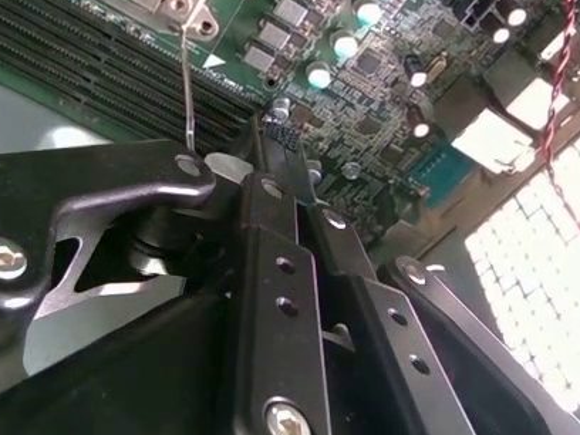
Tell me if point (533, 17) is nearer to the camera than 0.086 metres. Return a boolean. False
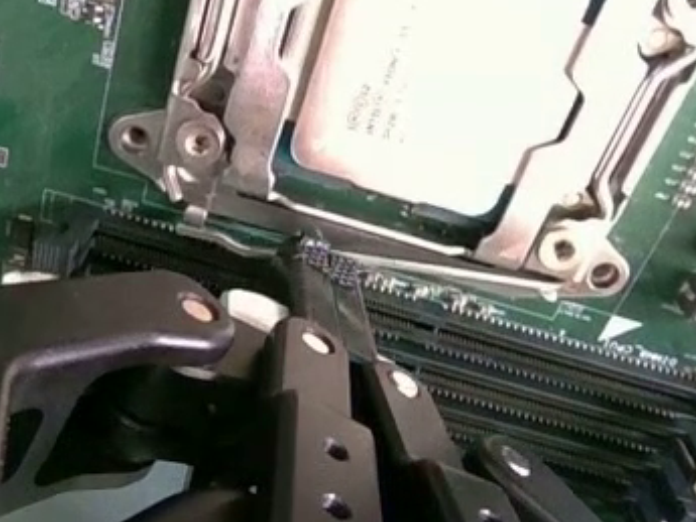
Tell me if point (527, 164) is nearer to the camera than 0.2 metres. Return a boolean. True
